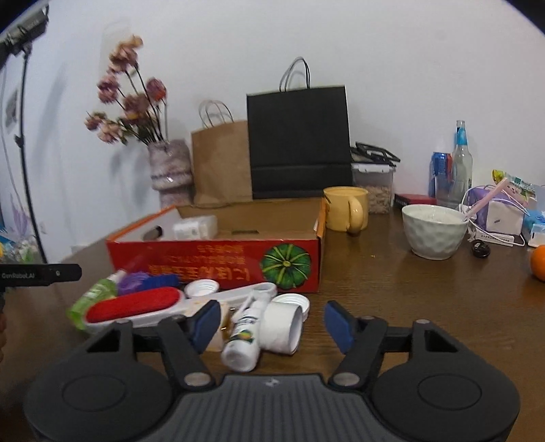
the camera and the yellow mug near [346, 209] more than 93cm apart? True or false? False.
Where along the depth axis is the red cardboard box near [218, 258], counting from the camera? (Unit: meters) About 0.31m.
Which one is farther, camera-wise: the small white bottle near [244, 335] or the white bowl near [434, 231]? That's the white bowl.
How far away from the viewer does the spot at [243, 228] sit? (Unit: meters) It's roughly 0.53m from the lens.
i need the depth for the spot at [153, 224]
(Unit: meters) The spot at [153, 224] sits about 0.46m away.
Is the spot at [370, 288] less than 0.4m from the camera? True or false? True.
